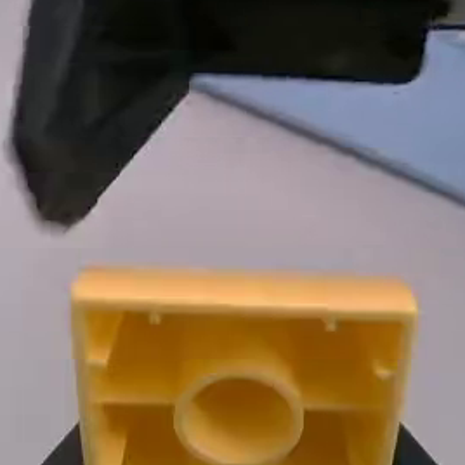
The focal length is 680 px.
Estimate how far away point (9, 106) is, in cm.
52.5
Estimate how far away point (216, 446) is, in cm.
7.4
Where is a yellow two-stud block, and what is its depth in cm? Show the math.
Pixel: (242, 396)
Edges: (82, 439), (394, 439)
Span in the image = 394 − 82 = 312 px
Actual span ≈ 3.4 cm
Depth = focal length × actual span / span in the image = 680 × 3.4 / 312 = 7.4 cm
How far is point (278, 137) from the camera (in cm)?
57.5
